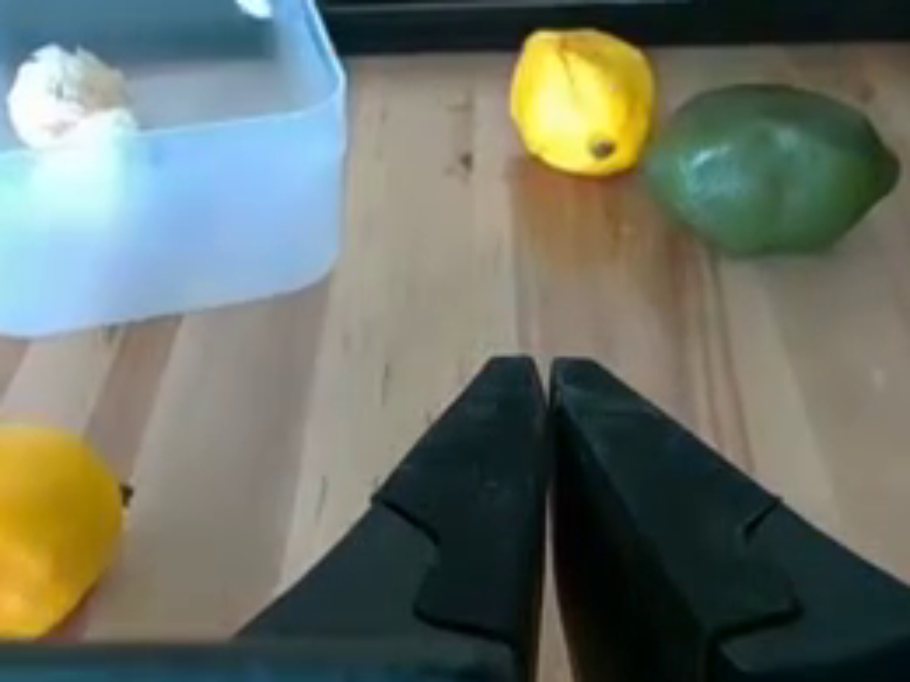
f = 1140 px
the green fruit at 771,169 width (real)	6.1 centimeters
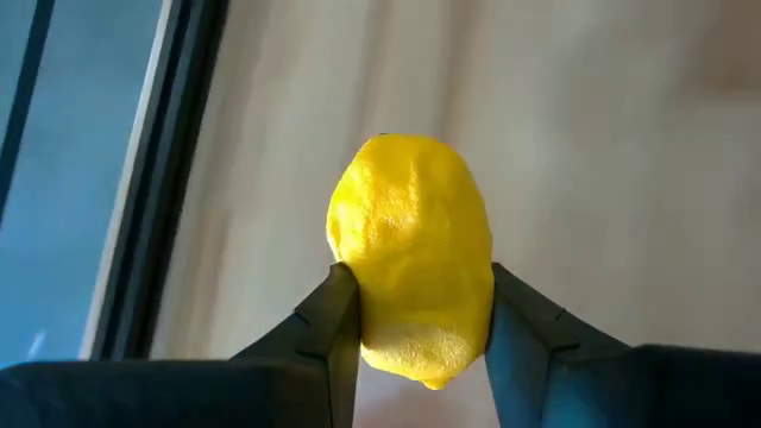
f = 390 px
the yellow lemon at 408,224 width (real)	3.2 centimeters
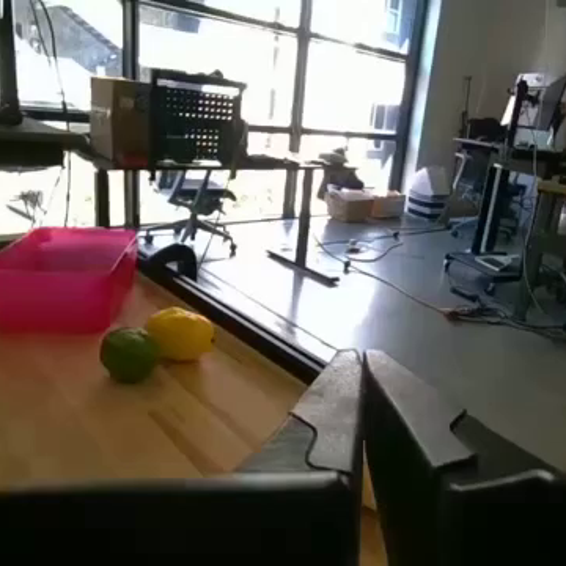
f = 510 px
the yellow fruit at 180,329 width (real)	6.4 centimeters
